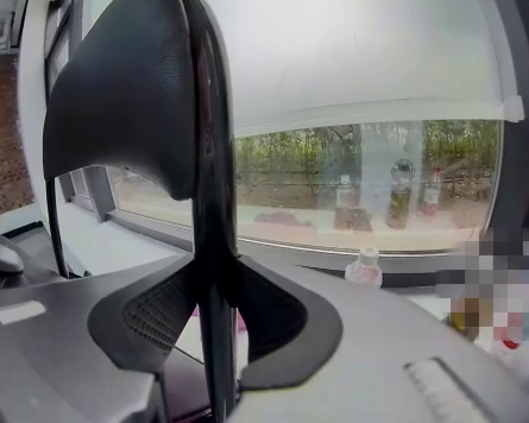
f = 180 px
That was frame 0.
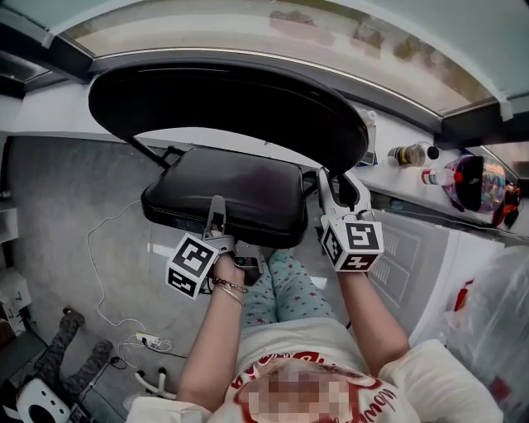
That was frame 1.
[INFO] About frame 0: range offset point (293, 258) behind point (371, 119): 15.0 cm
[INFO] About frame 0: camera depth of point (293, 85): 34.9 cm
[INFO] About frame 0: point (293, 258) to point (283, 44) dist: 52.6 cm
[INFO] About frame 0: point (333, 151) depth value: 42.6 cm
